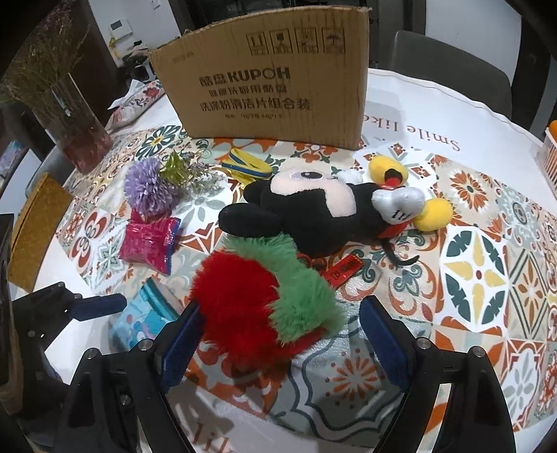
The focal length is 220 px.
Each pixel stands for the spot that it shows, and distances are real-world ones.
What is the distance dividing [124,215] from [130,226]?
0.085 metres

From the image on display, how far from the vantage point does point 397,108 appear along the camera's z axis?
0.841 feet

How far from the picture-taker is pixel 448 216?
0.128 metres

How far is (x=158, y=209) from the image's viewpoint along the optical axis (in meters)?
0.195

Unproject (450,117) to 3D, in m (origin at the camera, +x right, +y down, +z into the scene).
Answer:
(0.276, -0.183, 0.237)

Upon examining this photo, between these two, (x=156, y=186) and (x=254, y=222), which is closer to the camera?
(x=254, y=222)

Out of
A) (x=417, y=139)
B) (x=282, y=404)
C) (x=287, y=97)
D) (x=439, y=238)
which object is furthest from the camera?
(x=417, y=139)

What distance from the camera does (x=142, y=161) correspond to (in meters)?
0.179

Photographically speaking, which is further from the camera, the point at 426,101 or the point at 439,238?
the point at 426,101

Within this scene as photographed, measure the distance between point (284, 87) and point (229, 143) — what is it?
11.1 centimetres

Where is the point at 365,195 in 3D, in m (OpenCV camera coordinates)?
(0.054, -0.020, 0.127)

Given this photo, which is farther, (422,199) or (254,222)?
(254,222)

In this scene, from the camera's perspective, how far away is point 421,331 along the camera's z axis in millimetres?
115

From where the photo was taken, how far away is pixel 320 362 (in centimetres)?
12.0

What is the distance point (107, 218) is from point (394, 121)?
16.42 inches

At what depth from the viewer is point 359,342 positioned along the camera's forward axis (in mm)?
122

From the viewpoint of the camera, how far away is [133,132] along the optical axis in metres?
0.386

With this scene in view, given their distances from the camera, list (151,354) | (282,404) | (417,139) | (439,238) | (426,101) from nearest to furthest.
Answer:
(151,354)
(282,404)
(439,238)
(417,139)
(426,101)

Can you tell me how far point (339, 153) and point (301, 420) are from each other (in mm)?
239

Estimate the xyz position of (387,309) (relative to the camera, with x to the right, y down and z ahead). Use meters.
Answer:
(0.076, 0.057, 0.129)

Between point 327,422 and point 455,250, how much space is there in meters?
0.166

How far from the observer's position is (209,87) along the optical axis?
19.3 cm

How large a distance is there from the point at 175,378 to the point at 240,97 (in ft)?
0.775
